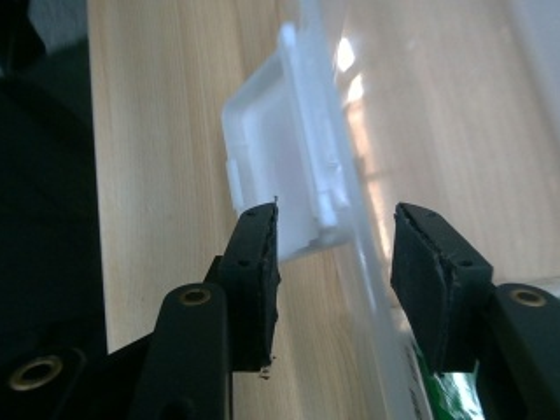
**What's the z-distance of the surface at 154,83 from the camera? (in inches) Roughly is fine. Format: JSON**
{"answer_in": 9}

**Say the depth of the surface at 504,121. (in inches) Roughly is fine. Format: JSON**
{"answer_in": 8}

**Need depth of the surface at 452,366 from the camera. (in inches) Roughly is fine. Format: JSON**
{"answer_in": 3}

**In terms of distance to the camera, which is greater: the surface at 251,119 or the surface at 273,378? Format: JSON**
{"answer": "surface at 273,378"}

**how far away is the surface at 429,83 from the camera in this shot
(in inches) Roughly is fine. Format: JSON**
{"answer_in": 8}

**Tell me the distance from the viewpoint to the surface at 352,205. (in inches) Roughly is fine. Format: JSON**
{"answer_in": 4}

